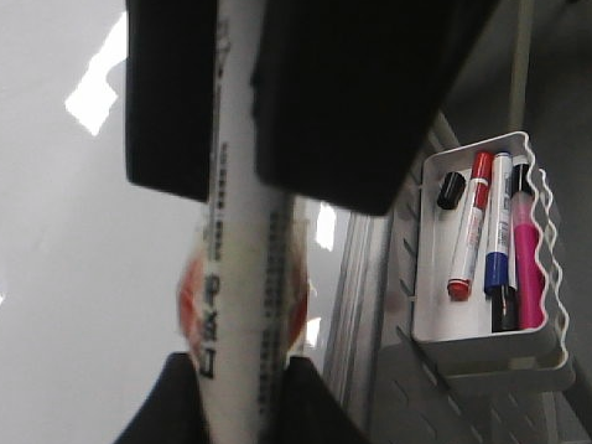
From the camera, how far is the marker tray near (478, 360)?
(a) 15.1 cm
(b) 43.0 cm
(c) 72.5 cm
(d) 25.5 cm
(b) 43.0 cm
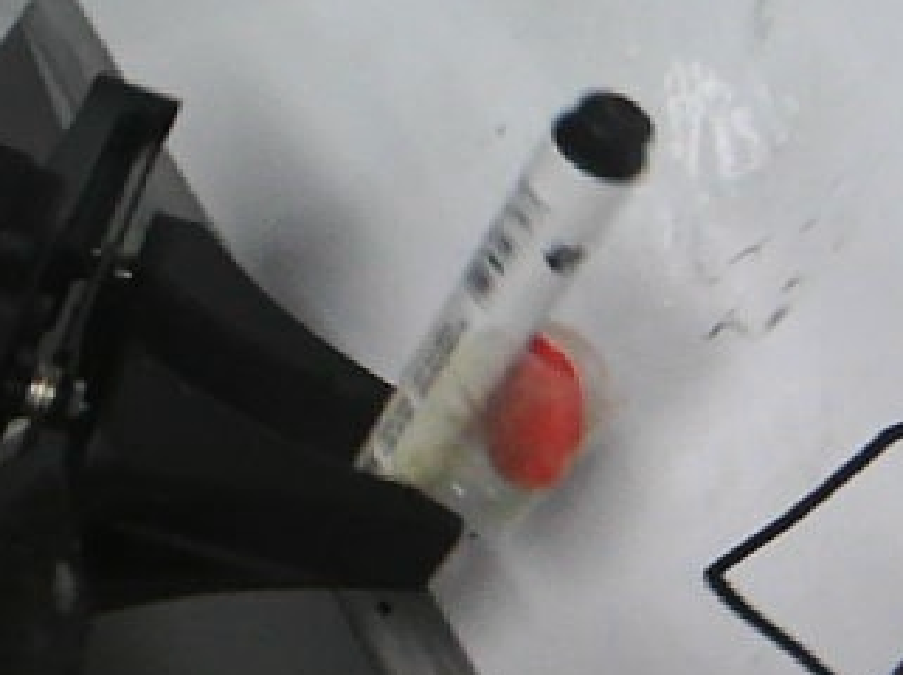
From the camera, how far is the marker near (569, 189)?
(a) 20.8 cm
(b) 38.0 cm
(a) 20.8 cm
